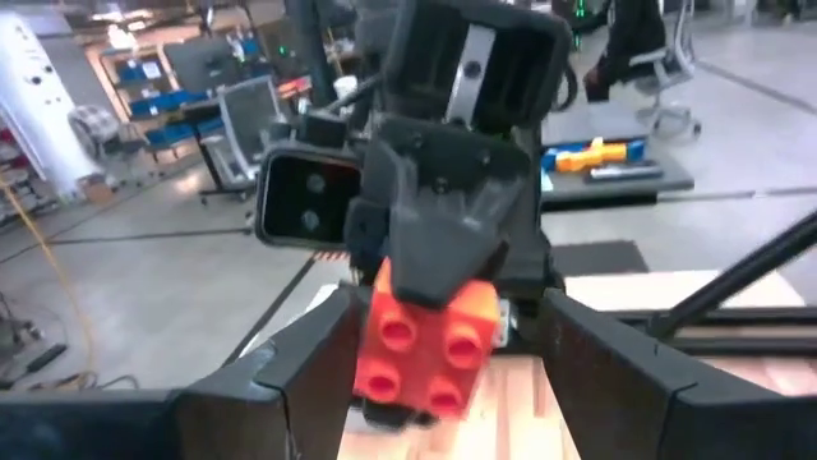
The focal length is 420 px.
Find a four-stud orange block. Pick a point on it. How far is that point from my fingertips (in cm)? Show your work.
Where the fingertips would meet: pixel (450, 306), depth ~ 11.0 cm
Four-stud orange block: pixel (424, 355), depth ~ 10.0 cm
Ahead = object depth - fingertip depth = 10.0 - 11.0 = -1.0 cm
Right of the fingertips ~ -0.7 cm
Down from the fingertips ~ 1.0 cm
Distance = sqrt(ahead**2 + right**2 + down**2) = sqrt((-1.0)**2 + (-0.7)**2 + 1.0**2) = 1.6 cm
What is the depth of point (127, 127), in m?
5.27
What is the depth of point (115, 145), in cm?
530.8
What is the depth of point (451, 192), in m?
0.15
